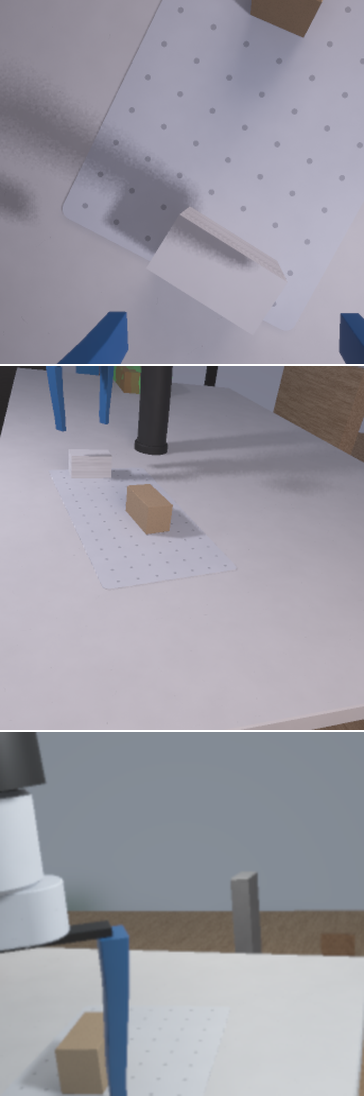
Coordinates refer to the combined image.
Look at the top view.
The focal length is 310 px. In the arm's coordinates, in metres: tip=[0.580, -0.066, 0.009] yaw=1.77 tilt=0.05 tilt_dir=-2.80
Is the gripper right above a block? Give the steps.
Block: at (218, 269)
Going straight down, the gripper lands at: (232, 289)
Gap right in the picture ≈ -0.010 m
Gap up in the picture ≈ 0.013 m
Picture right, in the arm's axes = (cos(yaw), sin(yaw)) = (cos(1.77), sin(1.77)) = (-0.198, 0.980)
Picture up, in the arm's axes = (-sin(yaw), cos(yaw)) = (-0.980, -0.198)
Move = gap right · picture right + gap up · picture up = -0.010 · (-0.198, 0.980) + 0.013 · (-0.980, -0.198) = (-0.011, -0.012) m
New position = tip + move = (0.580, -0.066) + (-0.011, -0.012) = (0.569, -0.078) m
Length of the move = √((-0.011)² + (-0.012)²) = 0.016 m
Lined up (within 0.02 m)? 0.016 < 0.02, so yes
